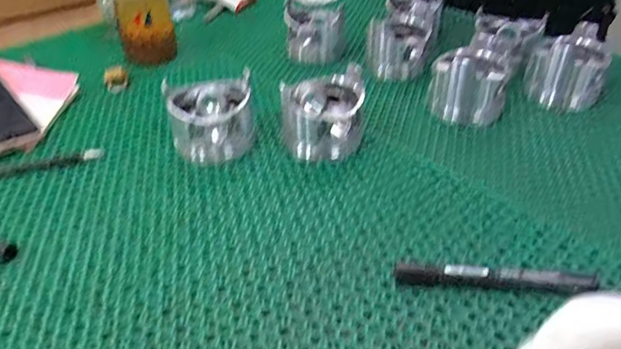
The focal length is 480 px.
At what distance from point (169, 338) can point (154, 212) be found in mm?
138

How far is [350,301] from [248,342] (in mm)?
79

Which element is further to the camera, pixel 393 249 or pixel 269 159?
pixel 269 159

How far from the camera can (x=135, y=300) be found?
36.5cm

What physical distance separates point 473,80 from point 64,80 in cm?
50.2

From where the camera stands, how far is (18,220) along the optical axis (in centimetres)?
44.1

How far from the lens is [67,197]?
466 mm

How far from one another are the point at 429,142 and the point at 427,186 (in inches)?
3.09

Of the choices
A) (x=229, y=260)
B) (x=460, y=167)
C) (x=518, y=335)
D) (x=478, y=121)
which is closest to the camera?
(x=518, y=335)

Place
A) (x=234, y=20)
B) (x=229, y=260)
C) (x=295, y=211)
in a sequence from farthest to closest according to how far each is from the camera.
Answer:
(x=234, y=20) > (x=295, y=211) > (x=229, y=260)

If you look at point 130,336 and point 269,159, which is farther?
point 269,159

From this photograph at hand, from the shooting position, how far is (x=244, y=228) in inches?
16.61

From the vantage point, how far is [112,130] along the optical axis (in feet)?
1.822

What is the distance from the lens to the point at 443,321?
34.2 centimetres

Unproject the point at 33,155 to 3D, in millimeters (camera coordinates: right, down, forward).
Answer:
(-296, -20, 514)

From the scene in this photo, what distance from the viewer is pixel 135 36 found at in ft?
2.220

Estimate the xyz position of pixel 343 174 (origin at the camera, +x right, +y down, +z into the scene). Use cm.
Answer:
(3.3, 0.0, 47.8)

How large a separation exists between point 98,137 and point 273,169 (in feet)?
0.702

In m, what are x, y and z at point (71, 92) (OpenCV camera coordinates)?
(-0.299, -0.103, 0.601)

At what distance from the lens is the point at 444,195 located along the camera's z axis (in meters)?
0.446

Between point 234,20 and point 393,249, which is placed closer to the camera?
point 393,249

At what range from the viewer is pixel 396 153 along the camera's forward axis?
0.504 metres

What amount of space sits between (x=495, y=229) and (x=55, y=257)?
373mm
